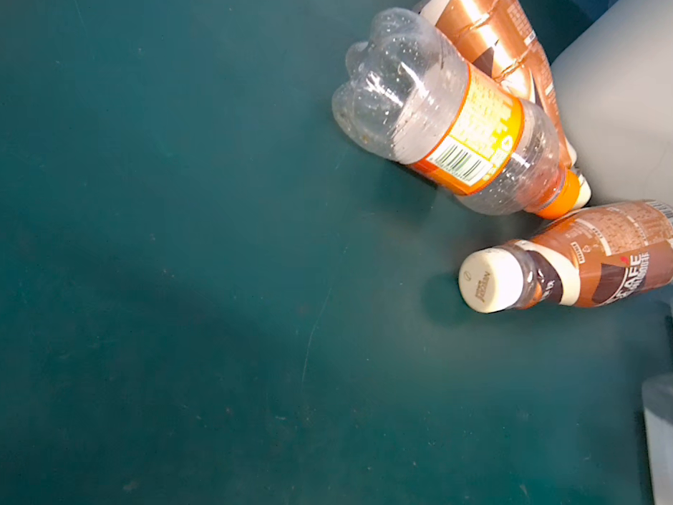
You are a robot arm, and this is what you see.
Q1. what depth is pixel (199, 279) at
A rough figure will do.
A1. 8 inches.

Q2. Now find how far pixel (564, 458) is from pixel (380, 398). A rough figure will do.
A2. 5 inches.

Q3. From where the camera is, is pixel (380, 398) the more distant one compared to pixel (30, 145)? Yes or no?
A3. Yes.

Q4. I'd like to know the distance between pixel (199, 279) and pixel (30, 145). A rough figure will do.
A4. 3 inches.

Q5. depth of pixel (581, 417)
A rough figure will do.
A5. 12 inches.

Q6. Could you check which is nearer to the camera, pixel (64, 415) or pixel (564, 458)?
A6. Pixel (64, 415).

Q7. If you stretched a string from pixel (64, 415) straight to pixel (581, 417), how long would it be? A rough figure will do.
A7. 11 inches.

